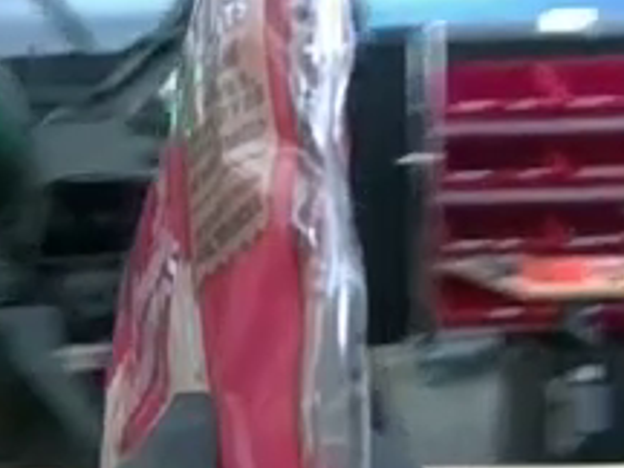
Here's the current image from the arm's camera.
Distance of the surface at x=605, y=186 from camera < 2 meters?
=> No.
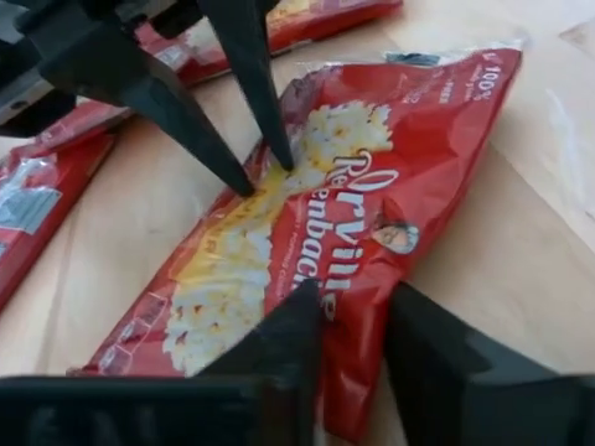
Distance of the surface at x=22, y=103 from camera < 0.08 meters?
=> No.
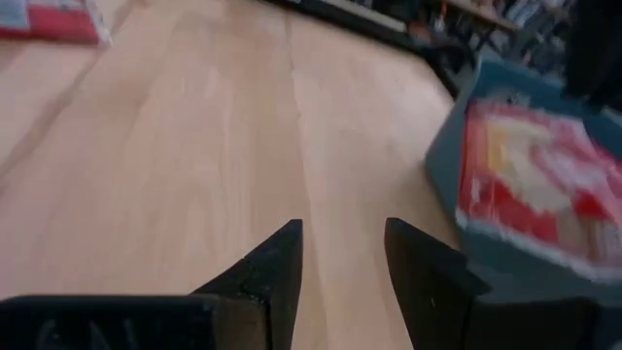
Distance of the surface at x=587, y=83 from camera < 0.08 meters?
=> No.
